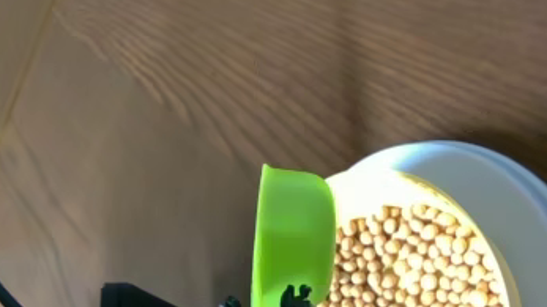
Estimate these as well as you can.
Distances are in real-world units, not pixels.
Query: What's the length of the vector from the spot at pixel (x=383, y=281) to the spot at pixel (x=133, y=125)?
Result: About 15.1 inches.
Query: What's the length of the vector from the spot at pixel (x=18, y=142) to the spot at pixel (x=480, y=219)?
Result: About 30.2 inches.
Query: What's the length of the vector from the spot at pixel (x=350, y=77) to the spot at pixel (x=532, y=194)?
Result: About 6.2 inches.
